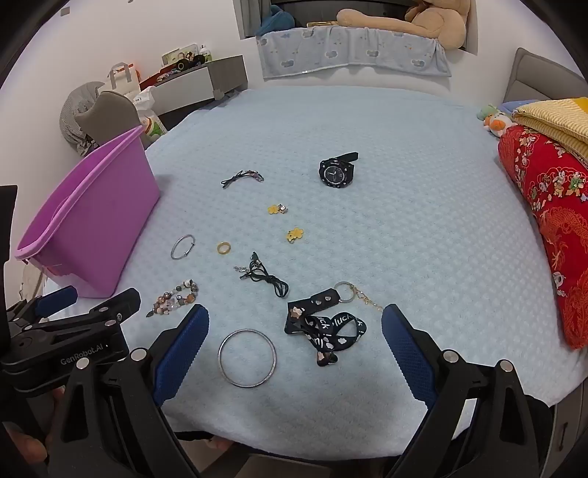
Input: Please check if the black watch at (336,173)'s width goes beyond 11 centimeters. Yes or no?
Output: No.
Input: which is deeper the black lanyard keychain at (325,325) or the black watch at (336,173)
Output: black watch
